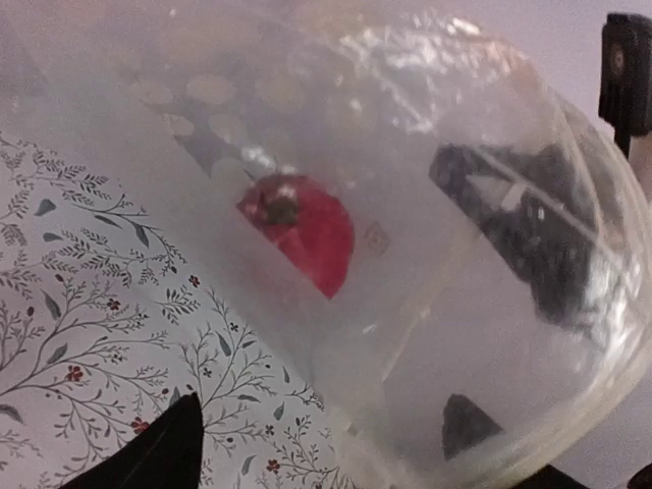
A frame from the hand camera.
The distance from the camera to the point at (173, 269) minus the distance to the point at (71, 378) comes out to 18.0 cm.
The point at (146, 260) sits 37.9 cm from the camera.
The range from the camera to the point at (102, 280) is 31.3 cm.
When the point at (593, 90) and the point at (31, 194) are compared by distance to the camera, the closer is the point at (31, 194).
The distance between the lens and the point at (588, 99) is 35.5 cm.
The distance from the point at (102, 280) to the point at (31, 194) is 12.9 cm.
